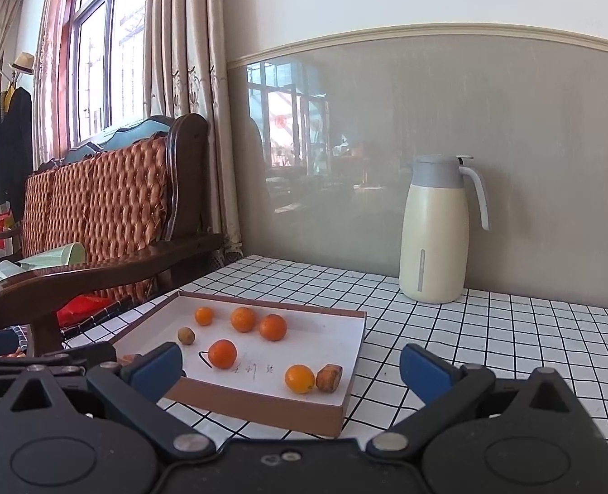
Relative to the camera, point 70,134 sits at a depth of 166.8 centimeters.
Relative to the camera, point 543,375 sits at a depth of 7.2 centimeters.
The estimated depth of point 383,478 from the camera is 4.6 centimeters.
From where the picture was taken, point 77,306 is about 83.2 centimeters away.
The depth of point 481,307 exceeds that of point 330,384 by 20.0 centimeters.
